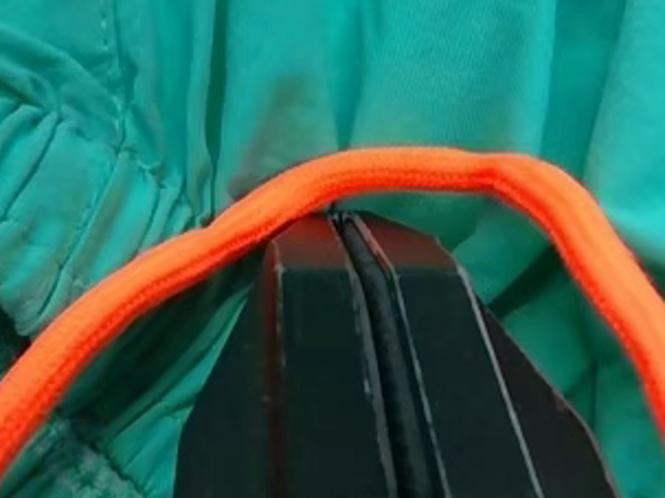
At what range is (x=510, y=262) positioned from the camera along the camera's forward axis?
96 mm

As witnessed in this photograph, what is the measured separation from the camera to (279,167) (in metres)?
0.09

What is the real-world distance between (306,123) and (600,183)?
0.03 m

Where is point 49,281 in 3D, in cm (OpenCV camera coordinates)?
(-2.8, 0.3, 8.3)

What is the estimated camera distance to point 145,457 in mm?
86

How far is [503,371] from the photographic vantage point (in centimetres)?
6.9

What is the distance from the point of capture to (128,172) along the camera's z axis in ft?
0.30

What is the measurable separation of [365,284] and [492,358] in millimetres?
12

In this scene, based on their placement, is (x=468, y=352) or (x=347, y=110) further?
(x=347, y=110)

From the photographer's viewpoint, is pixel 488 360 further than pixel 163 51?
No

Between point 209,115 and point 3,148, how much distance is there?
0.02m

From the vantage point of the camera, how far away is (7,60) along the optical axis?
0.09 m

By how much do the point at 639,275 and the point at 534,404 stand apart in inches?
0.88

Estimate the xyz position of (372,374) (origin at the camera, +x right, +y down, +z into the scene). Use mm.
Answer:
(3, 9, 67)

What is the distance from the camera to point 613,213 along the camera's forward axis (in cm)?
9.5

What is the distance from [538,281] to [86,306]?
1.91 inches

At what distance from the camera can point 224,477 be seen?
2.42 inches

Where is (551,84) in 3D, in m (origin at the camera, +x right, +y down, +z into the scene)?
(0.026, -0.020, 0.106)

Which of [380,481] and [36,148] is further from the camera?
[36,148]

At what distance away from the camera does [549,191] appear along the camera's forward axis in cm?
8.9
